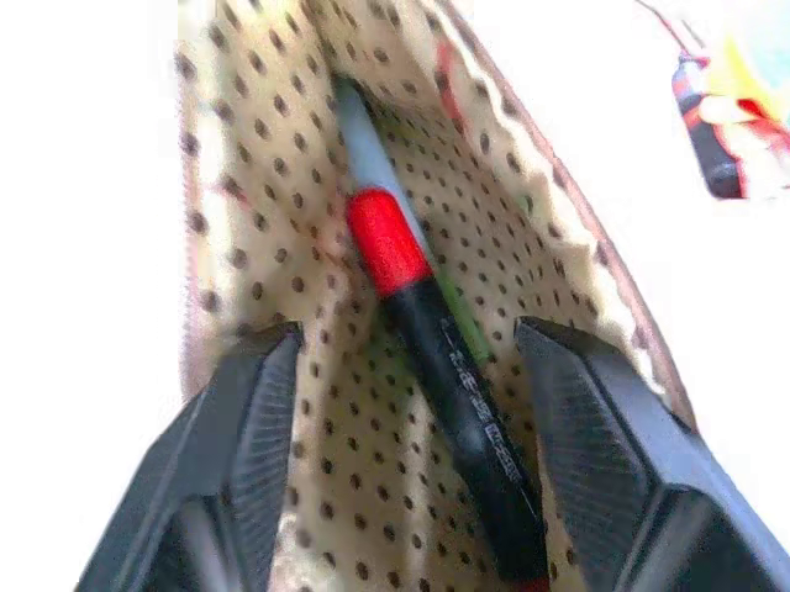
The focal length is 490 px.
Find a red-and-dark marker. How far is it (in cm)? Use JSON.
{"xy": [414, 302], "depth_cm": 13.9}
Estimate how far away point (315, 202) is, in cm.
12.4
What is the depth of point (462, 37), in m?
0.083
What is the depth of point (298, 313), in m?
0.112
